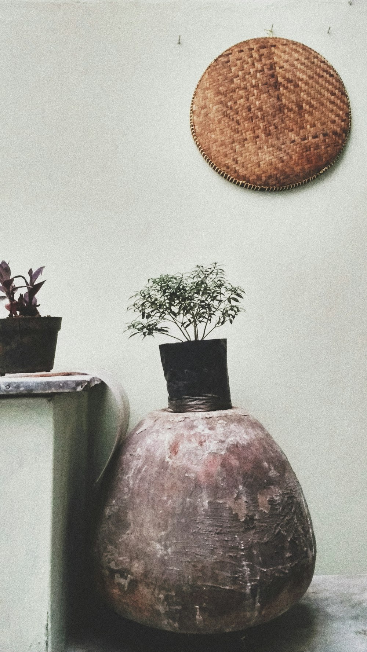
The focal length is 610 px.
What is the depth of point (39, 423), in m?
1.41
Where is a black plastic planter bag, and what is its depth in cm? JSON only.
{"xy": [196, 376], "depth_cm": 156.6}
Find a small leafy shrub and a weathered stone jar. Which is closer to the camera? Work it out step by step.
Small leafy shrub: at (185, 304), depth: about 159.2 cm
Weathered stone jar: at (203, 524), depth: about 138.8 cm
Comparison: 138.8 < 159.2
Closer: weathered stone jar
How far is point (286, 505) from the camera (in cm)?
146.6
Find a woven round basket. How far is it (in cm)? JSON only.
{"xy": [269, 114], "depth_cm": 194.2}
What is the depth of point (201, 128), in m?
1.93
